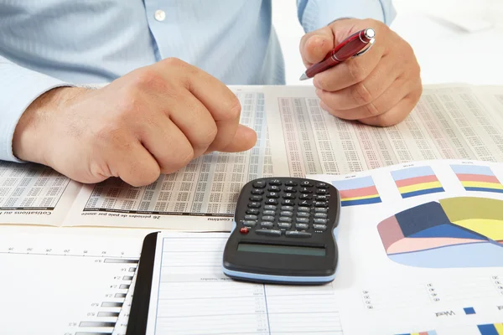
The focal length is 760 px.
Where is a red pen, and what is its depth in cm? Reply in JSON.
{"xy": [344, 52], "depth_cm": 69.2}
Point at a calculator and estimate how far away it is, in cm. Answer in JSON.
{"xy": [284, 232], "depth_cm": 56.7}
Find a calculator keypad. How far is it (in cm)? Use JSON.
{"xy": [287, 208], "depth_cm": 59.3}
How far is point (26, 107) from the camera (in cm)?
65.3
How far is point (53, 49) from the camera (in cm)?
82.3
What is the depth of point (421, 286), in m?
0.536
